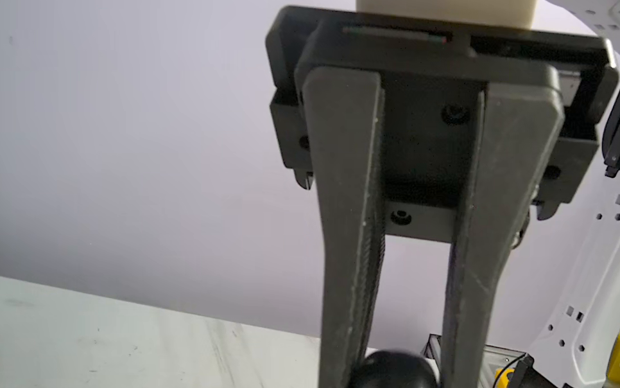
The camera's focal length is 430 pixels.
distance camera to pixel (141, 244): 720mm
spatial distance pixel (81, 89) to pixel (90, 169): 102mm
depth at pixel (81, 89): 680mm
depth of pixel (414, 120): 125mm
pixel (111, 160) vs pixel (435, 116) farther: pixel (111, 160)
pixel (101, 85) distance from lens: 677mm
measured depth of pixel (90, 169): 702mm
